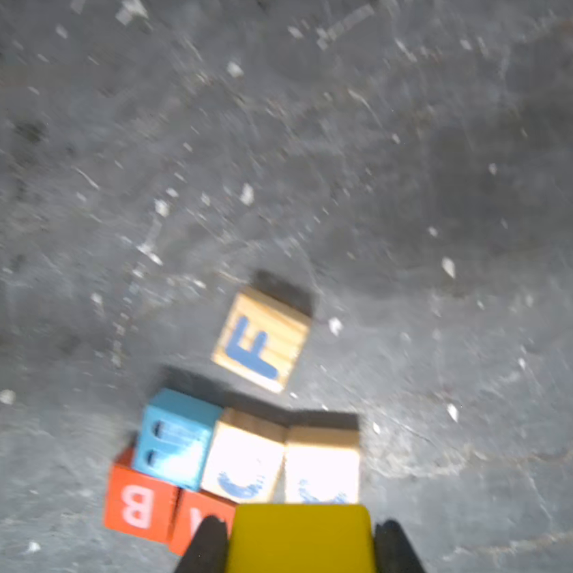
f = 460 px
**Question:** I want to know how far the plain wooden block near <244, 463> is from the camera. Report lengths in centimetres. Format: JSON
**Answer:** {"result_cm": 18.8}

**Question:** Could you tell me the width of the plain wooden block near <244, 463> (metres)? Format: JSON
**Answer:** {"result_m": 0.030}

